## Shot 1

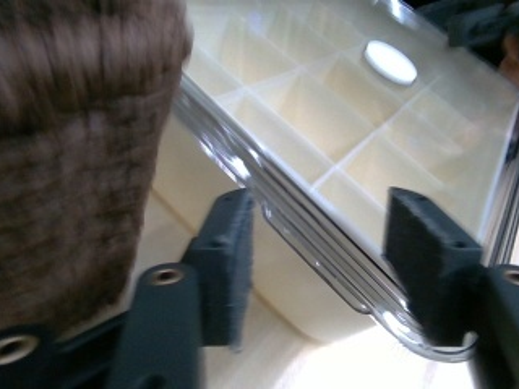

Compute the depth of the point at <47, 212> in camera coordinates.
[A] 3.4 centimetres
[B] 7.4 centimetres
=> B
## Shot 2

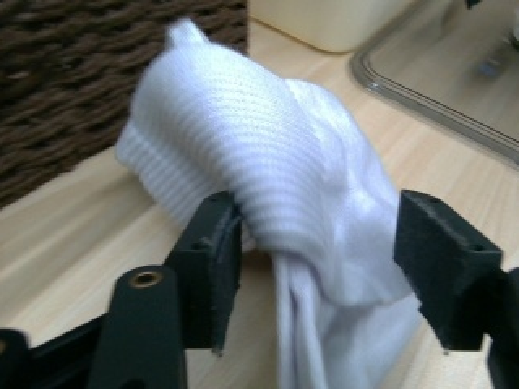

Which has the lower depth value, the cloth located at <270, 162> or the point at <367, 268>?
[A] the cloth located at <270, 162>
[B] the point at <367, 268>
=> A
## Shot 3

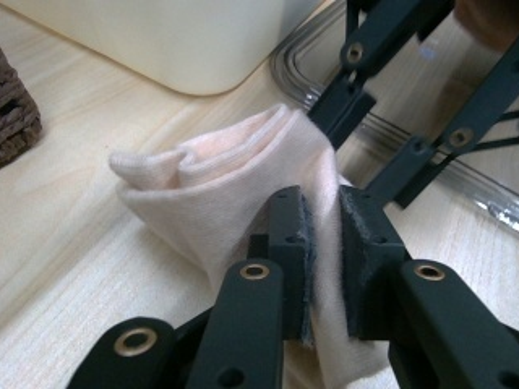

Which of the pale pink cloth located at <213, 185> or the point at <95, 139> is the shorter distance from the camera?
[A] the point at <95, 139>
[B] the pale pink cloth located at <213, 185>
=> B
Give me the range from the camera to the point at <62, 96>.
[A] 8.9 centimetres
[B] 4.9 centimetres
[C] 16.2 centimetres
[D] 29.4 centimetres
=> C
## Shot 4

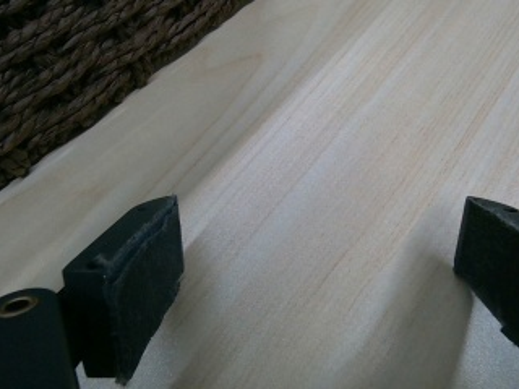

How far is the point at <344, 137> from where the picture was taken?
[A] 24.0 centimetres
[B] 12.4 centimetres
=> B
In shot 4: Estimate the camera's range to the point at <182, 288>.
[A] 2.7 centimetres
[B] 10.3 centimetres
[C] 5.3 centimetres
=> B
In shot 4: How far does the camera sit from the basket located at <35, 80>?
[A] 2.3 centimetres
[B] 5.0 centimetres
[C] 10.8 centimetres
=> C
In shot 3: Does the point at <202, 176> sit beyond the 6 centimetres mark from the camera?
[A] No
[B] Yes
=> B
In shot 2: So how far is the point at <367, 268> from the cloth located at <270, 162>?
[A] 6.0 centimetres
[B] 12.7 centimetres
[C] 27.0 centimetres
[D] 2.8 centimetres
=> A
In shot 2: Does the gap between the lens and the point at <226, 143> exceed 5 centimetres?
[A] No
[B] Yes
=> B
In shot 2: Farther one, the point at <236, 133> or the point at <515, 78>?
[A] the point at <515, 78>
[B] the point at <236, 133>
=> A
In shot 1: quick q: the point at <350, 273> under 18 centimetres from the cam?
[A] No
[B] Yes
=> B
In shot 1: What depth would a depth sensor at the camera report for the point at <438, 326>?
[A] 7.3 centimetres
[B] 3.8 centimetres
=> A
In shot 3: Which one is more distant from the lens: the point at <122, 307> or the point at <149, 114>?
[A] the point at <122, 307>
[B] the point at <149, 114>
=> B
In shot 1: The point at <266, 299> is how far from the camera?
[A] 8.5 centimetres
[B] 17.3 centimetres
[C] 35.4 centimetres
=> B
